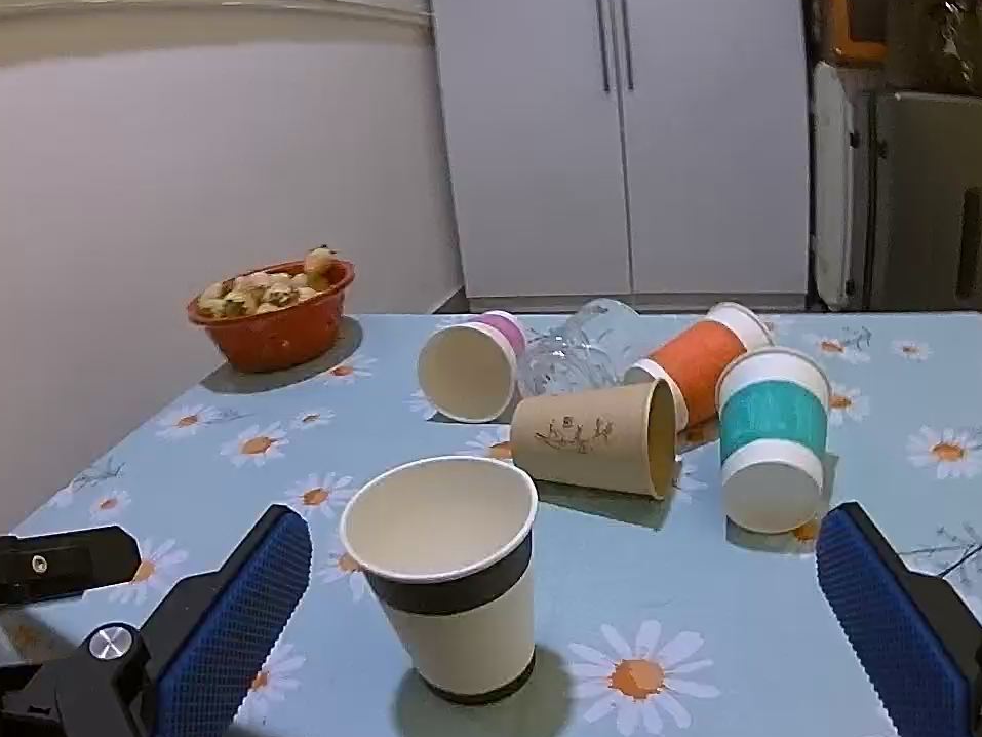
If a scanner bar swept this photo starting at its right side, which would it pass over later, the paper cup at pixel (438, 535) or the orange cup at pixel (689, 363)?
The paper cup.
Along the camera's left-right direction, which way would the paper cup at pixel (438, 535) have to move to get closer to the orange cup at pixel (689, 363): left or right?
Right.
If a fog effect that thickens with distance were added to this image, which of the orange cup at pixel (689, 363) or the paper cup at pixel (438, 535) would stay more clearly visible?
The paper cup.
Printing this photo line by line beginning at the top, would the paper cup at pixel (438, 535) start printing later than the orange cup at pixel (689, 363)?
Yes.
